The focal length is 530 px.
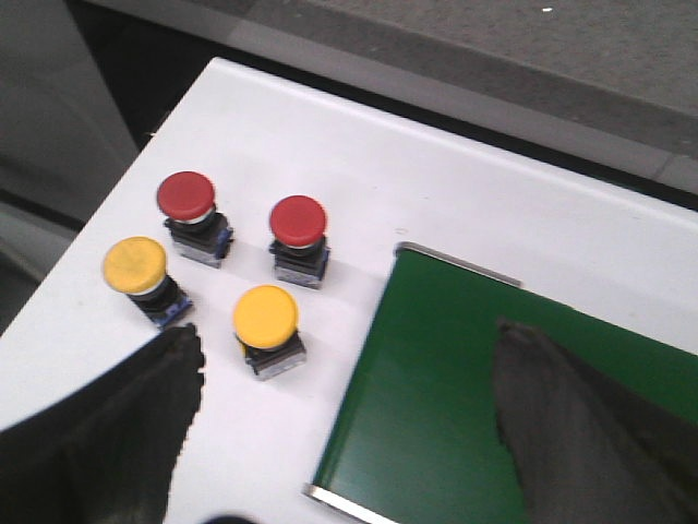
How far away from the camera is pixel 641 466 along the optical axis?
0.068m

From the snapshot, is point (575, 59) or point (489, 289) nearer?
point (489, 289)

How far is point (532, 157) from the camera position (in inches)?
19.13

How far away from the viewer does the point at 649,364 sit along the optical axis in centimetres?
31.3

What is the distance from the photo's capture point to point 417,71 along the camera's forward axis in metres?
0.441

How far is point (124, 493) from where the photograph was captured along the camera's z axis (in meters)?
0.083

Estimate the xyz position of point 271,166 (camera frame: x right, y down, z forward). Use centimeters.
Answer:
(-6.8, -6.1, 45.8)

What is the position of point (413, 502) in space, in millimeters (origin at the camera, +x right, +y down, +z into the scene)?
(32, 134, 272)

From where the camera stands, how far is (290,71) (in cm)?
51.7

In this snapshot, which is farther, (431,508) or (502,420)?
(431,508)

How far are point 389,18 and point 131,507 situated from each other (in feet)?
1.307

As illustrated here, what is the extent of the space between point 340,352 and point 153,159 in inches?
9.18

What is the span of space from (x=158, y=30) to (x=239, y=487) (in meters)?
0.441

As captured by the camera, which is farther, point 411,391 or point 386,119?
point 386,119

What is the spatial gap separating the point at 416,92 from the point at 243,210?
18.2 cm

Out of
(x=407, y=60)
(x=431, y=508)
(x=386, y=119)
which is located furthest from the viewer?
(x=386, y=119)

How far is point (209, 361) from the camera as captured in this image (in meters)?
0.371

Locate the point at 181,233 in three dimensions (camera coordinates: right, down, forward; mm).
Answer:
(-119, -3, 379)

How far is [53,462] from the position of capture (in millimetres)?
65

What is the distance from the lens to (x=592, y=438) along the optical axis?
0.079 metres

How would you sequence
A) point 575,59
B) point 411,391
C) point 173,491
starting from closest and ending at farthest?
point 411,391 → point 173,491 → point 575,59

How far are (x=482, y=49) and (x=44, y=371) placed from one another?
384 millimetres

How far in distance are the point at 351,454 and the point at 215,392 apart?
12.1 centimetres
